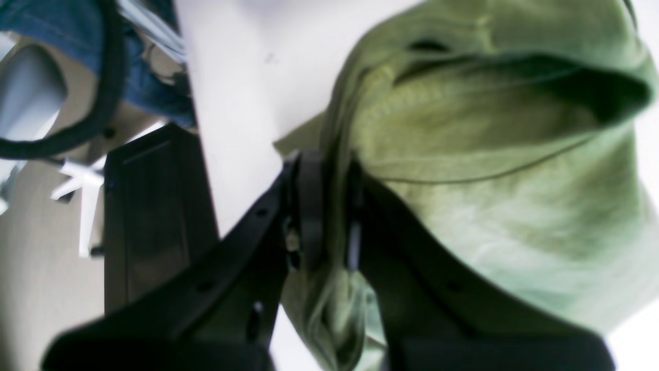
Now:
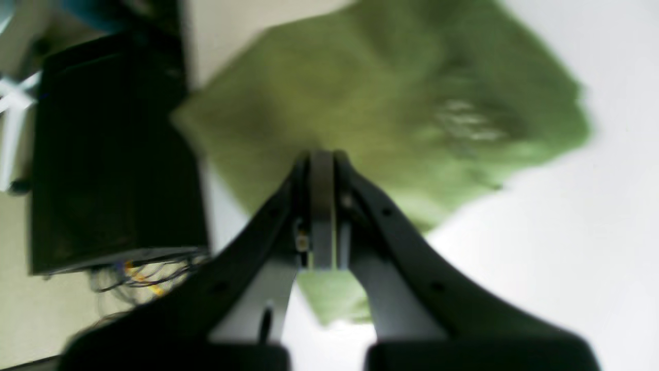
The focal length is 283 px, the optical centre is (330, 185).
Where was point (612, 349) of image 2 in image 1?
out of view
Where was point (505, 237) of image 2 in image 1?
hidden
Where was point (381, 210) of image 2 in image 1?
on the gripper
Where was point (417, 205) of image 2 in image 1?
hidden
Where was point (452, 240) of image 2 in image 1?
hidden
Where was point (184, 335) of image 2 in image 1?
on the gripper
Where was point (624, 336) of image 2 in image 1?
out of view
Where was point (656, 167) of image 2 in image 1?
out of view
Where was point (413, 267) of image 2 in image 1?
on the gripper
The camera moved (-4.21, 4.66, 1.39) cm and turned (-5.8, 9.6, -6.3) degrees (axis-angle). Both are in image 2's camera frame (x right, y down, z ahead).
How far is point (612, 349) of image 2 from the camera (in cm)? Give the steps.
In image 1: out of view, so can't triangulate
Depth ≈ 17.9 cm
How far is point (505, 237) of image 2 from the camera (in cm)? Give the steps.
In image 1: hidden, so can't triangulate
Depth ≈ 19.7 cm
